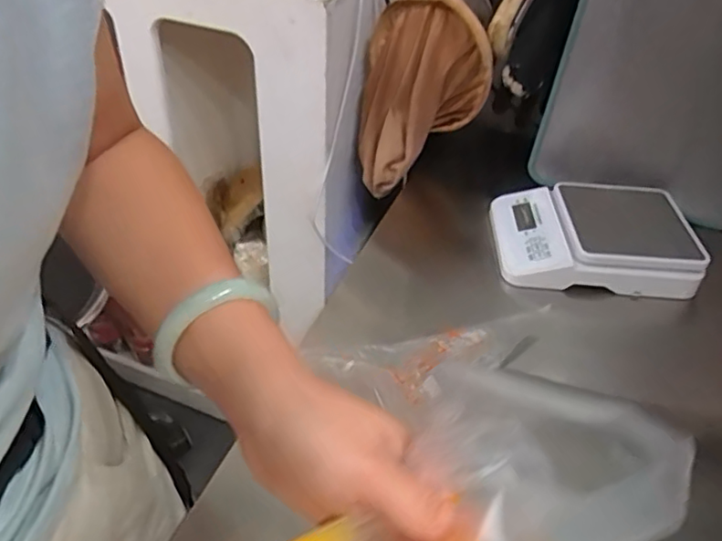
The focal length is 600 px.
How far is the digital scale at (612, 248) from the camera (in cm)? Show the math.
Edges: (491, 233), (705, 249)
Real size ≈ 25.7 cm
Size in pixels = sqrt((705 - 491)^2 + (249 - 233)^2) = 215 px
Distance = focal length * real size / size in pixels = 600 * 25.7 / 215 = 71.7 cm
